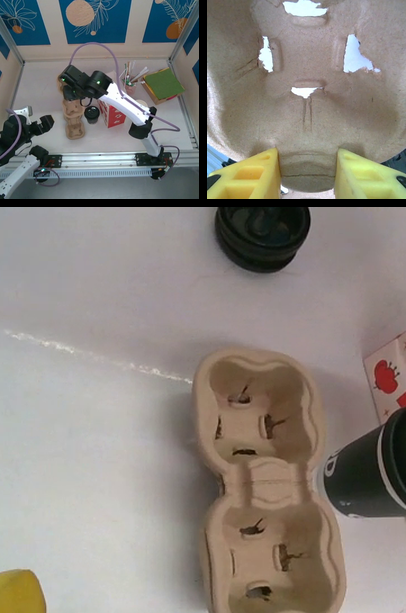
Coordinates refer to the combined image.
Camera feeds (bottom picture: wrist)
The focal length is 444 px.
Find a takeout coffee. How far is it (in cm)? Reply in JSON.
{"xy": [402, 478], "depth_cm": 31.0}
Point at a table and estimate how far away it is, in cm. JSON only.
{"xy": [64, 439], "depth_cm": 31.9}
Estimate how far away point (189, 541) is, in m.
0.34
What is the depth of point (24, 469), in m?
0.30
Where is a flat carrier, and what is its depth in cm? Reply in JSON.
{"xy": [267, 506], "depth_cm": 31.7}
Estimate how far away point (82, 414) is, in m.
0.33
